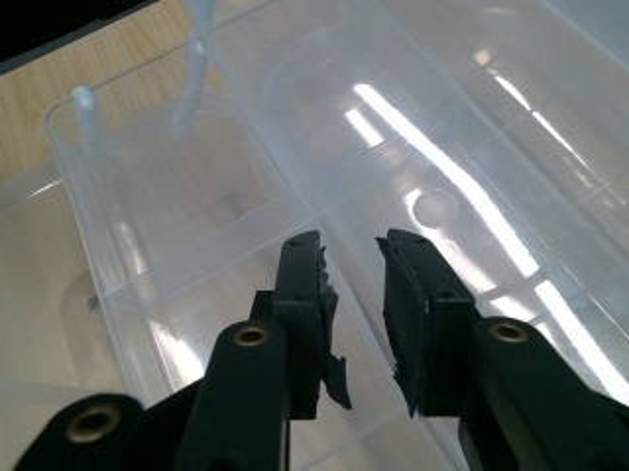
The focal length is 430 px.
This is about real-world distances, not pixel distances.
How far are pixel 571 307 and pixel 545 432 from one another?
26.5 cm

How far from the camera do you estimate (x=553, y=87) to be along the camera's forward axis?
1.121 feet

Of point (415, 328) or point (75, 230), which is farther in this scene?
point (75, 230)

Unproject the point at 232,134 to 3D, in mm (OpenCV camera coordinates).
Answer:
(-69, -85, 361)

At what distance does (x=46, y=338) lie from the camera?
0.307 metres

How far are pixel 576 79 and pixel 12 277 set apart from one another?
1.557 feet

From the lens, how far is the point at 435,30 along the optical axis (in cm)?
37.9

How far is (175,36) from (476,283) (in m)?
0.359

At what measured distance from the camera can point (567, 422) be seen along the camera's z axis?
0.050 meters

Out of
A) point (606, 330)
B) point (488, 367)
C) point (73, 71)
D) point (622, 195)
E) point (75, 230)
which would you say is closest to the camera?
point (488, 367)

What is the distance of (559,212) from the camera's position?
299mm

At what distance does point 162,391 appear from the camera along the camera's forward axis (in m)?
0.281

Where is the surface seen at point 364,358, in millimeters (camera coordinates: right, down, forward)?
(32, 79, 274)

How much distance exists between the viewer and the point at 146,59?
0.407 m

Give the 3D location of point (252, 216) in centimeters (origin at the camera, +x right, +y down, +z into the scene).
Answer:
(-4.7, -1.4, 32.6)

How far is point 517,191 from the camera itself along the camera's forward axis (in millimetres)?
309

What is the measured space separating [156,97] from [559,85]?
1.131 ft

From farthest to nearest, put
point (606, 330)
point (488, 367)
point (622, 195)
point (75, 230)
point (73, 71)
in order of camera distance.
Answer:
point (73, 71)
point (75, 230)
point (622, 195)
point (606, 330)
point (488, 367)

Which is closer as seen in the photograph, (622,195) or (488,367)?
(488,367)

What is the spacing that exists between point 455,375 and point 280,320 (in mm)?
32

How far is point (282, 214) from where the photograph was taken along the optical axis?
32.1cm

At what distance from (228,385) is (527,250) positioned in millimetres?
282

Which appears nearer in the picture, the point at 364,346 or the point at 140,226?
the point at 364,346
